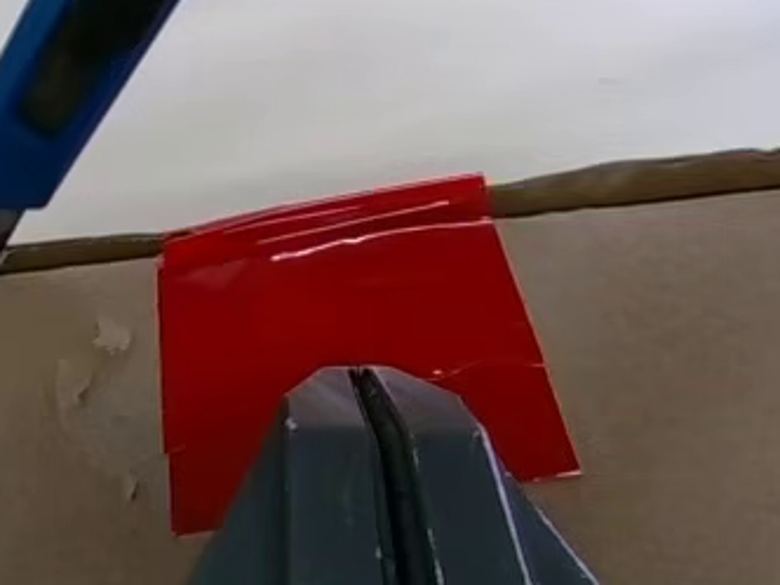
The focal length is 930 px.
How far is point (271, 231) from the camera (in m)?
0.126
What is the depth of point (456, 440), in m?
0.073
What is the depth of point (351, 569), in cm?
6.3
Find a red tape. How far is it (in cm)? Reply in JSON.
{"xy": [346, 330], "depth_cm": 11.5}
